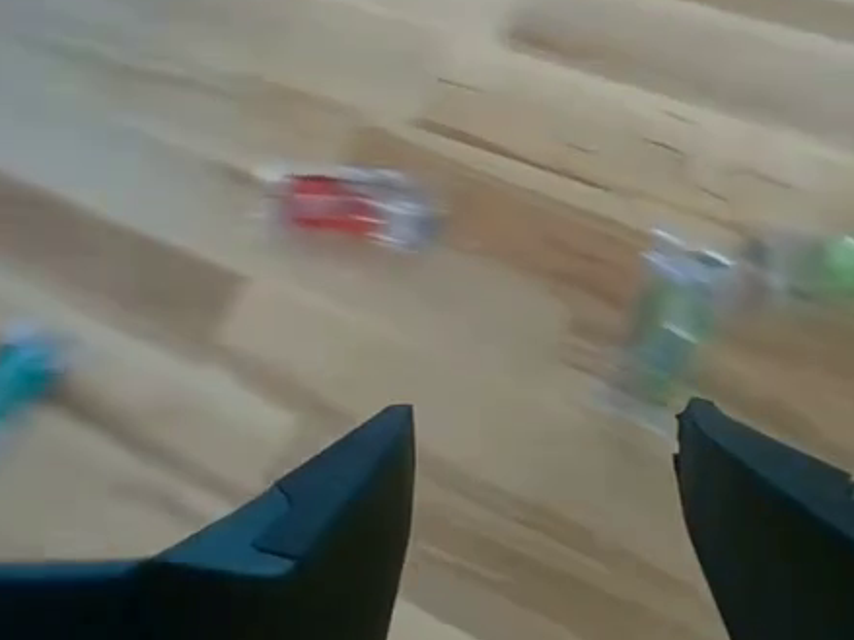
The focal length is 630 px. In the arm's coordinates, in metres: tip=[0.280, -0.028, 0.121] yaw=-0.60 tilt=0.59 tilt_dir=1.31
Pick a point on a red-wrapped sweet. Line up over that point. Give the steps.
Red-wrapped sweet: pixel (349, 203)
Spot straight below the gripper: (597, 439)
Offset right in the image ≈ -0.103 m
Offset up in the image ≈ 0.099 m
Image right, in the arm's axes = (cos(yaw), sin(yaw)) = (cos(-0.60), sin(-0.60)) = (0.825, -0.565)
Image up, in the arm's axes = (-sin(yaw), cos(yaw)) = (0.565, 0.825)
Move = offset right × image right + offset up × image up = -0.103 × (0.825, -0.565) + 0.099 × (0.565, 0.825) = (-0.029, 0.140) m
Goal = tip + move = (0.280, -0.028) + (-0.029, 0.140) = (0.251, 0.112) m
Distance to move = √((-0.029)² + 0.140²) = 0.143 m
Lined up already (within 0.02 m)? 0.143 ≥ 0.02, so no
